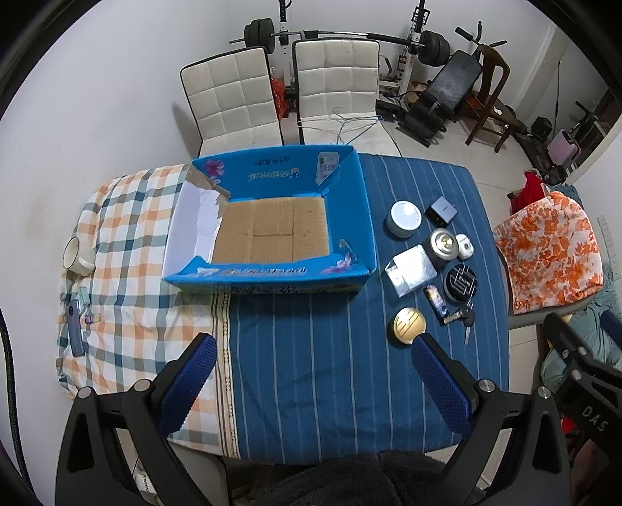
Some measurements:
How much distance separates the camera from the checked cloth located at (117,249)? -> 0.478 meters.
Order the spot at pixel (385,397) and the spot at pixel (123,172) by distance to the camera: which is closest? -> The spot at pixel (385,397).
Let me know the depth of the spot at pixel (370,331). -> 0.419 meters.
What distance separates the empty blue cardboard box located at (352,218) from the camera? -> 0.404 meters.
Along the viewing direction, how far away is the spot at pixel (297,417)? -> 0.368 meters.
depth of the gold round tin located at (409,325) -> 0.395 meters.
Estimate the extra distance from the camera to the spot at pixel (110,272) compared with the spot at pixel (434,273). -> 0.070 meters.
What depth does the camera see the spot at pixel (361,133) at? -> 0.994 meters.
